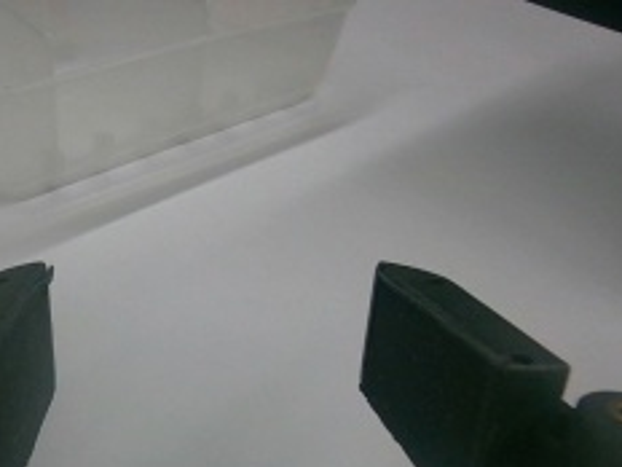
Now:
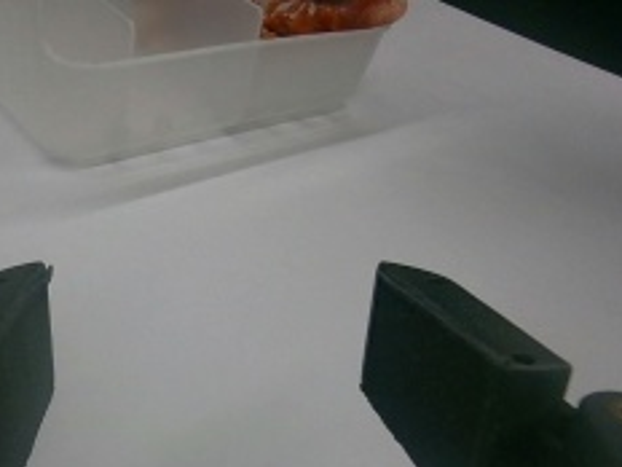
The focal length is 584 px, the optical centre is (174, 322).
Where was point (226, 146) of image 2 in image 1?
[181, 156]
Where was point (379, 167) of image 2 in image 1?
[354, 164]
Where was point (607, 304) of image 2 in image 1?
[621, 307]
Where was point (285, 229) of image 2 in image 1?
[250, 253]
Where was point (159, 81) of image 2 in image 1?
[90, 97]
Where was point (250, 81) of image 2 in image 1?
[200, 83]
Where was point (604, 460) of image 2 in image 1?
on the gripper
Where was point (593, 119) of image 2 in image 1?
[586, 82]
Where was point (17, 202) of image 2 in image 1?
out of view
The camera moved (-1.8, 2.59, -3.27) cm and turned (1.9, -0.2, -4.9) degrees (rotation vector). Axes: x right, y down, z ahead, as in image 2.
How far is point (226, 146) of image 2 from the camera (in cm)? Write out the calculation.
Same point in image 1: (181, 156)
Lens distortion: small
With the camera's turn undone = (181, 156) rotated by (-1.9, 0.2, 4.9) degrees = (196, 178)
Parallax in y = 178 − 146 = 32 px
Pixels from centre = 178 − 322 = -144 px
Depth = (focal length × move down − pixels from centre × move ahead) / parallax = (584 × 2.59 − (-144) × (-3.27)) / 32 = (1512.56 − 470.88) / 32 = 1041.68 / 32 = 32.6 cm
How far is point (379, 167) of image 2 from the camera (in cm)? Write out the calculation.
Same point in image 1: (354, 164)
Lens distortion: small
With the camera's turn undone = (354, 164) rotated by (-1.9, 0.2, 4.9) degrees = (367, 200)
Parallax in y = 200 − 167 = 33 px
Pixels from centre = 200 − 322 = -122 px
Depth = (focal length × move down − pixels from centre × move ahead) / parallax = (584 × 2.59 − (-122) × (-3.27)) / 33 = (1512.56 − 398.94) / 33 = 1113.62 / 33 = 33.7 cm
